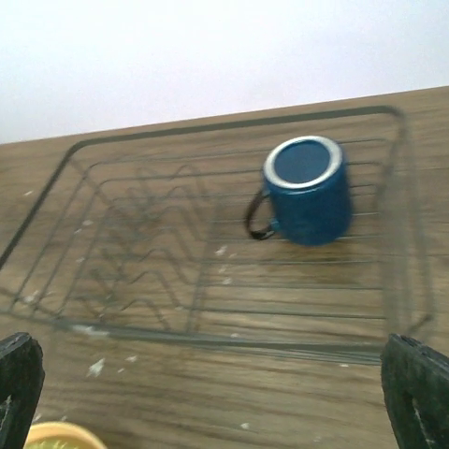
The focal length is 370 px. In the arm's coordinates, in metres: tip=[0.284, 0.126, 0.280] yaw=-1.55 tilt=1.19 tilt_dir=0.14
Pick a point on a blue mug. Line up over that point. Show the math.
Blue mug: pixel (305, 192)
Where the gripper would land: below the picture
Offset right in the picture ~ 0.043 m
Offset up in the picture ~ 0.214 m
Picture right, in the arm's axes = (cos(yaw), sin(yaw)) = (cos(-1.55), sin(-1.55)) = (0.021, -1.000)
Picture up, in the arm's axes = (-sin(yaw), cos(yaw)) = (1.000, 0.021)
Move = offset right * picture right + offset up * picture up = 0.043 * (0.021, -1.000) + 0.214 * (1.000, 0.021) = (0.215, -0.039) m
New position = tip + move = (0.284, 0.126) + (0.215, -0.039) = (0.499, 0.087) m
Distance to move = sqrt(0.215**2 + (-0.039)**2) = 0.219 m
Lined up already (within 0.02 m)? 0.219 >= 0.02, so no
